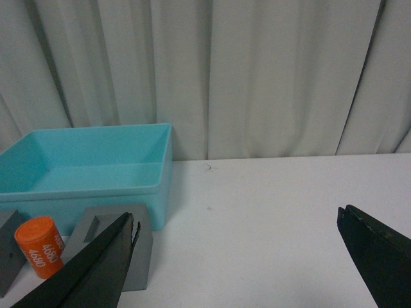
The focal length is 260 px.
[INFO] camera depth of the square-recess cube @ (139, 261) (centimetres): 32.8
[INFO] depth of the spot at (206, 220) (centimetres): 45.8
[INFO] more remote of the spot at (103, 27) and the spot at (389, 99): spot at (389, 99)
